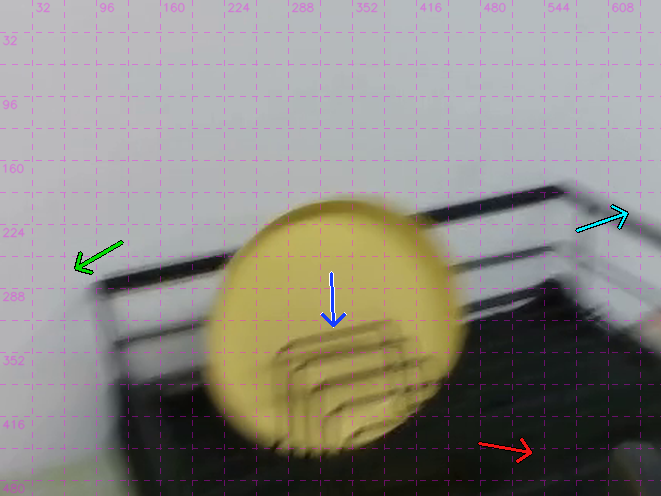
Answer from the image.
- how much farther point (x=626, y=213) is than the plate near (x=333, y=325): 0.193 m.
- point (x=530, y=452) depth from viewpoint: 0.687 m.
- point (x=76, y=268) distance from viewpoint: 0.723 m.
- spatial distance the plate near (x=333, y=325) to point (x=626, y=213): 0.348 m.
